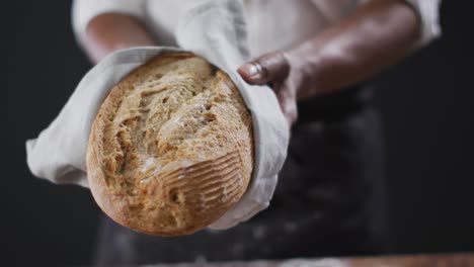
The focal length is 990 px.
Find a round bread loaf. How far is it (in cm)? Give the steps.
Location: (170, 146)
Opposite edges: (140, 231), (203, 59)
Apparent size = √((203 - 140)² + (231 - 59)²) = 183 px
True size ≈ 23.0 cm
Distance from the camera = focal length × true size / apparent size = 990 × 23.0 / 183 = 124.4 cm
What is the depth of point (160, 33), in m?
1.828
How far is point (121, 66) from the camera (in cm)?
135.5
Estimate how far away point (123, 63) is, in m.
1.360
